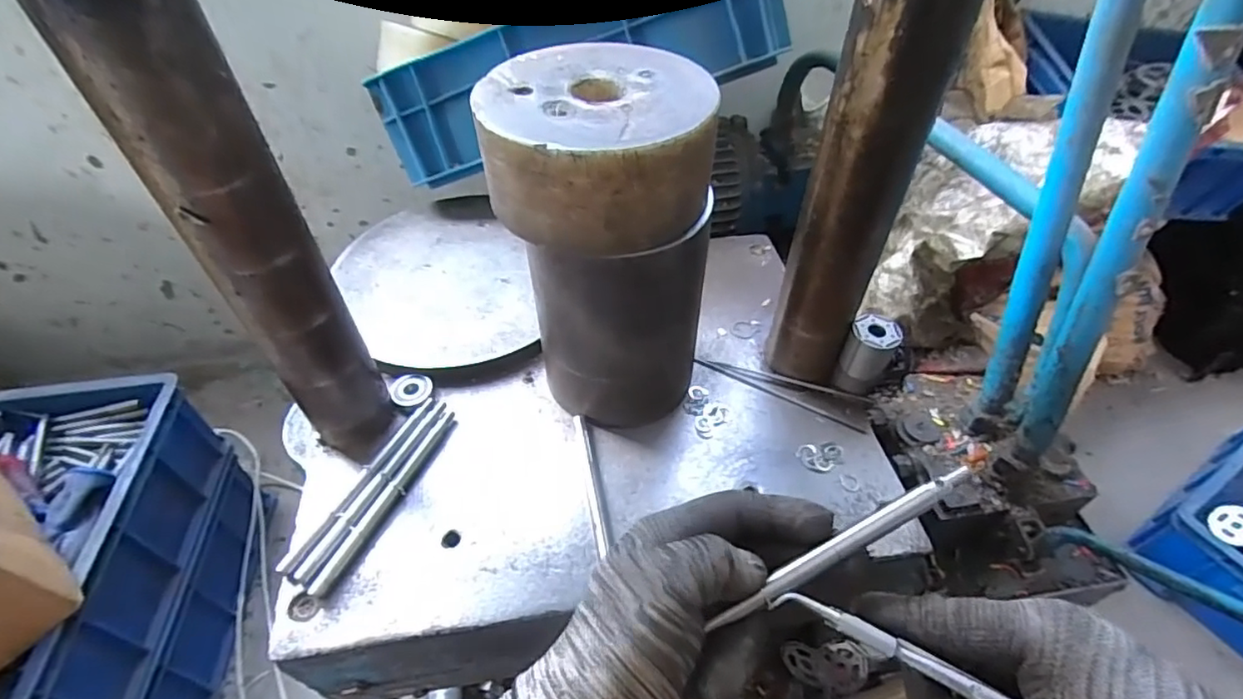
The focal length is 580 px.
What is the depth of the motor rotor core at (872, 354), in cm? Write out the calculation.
Opposite edges: (883, 316), (853, 393)
Physical size ≈ 6.9 cm
Apparent size = sqrt((883 - 853)^2 + (393 - 316)^2) = 83 px
Distance = focal length * physical size / apparent size = 580 * 6.9 / 83 = 48.2 cm
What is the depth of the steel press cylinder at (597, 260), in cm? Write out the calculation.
Opposite edges: (604, 43), (604, 426)
Physical size ≈ 29.0 cm
Apparent size = 426 - 43 = 383 px
Distance = focal length * physical size / apparent size = 580 * 29.0 / 383 = 43.9 cm
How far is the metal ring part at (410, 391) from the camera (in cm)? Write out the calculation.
Opposite edges: (388, 389), (433, 389)
Physical size ≈ 4.0 cm
Apparent size = 433 - 388 = 45 px
Distance = focal length * physical size / apparent size = 580 * 4.0 / 45 = 51.6 cm
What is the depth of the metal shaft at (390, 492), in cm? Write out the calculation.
Opposite edges: (452, 411), (312, 597)
Physical size ≈ 17.9 cm
Apparent size = sqrt((452 - 312)^2 + (597 - 411)^2) = 233 px
Distance = focal length * physical size / apparent size = 580 * 17.9 / 233 = 44.6 cm
